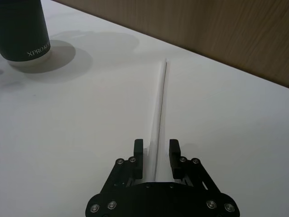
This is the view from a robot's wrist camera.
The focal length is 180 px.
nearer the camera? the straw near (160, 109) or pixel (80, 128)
That's pixel (80, 128).

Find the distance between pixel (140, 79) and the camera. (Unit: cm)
I'd say 25.9cm.

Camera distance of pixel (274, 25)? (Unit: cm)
Its depth is about 23.5cm.

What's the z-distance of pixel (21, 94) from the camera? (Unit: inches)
9.1in, roughly.

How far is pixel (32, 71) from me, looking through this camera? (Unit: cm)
Approximately 26.1cm.

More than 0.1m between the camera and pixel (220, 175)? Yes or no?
yes

